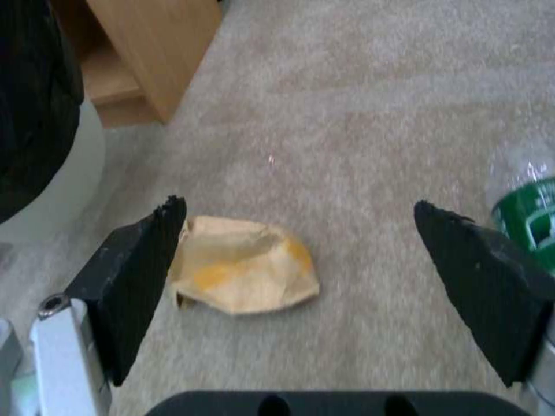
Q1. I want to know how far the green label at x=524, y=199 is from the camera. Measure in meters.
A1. About 0.212 m from the camera.

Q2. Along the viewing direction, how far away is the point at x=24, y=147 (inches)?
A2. Around 9.2 in.

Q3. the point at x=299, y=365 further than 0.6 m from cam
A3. no

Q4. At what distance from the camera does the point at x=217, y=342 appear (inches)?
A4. It's about 12.3 in away.

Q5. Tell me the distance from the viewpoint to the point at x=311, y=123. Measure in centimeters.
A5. Roughly 43.1 cm.

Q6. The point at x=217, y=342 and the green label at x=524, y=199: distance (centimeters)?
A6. About 29.8 cm, straight-line.

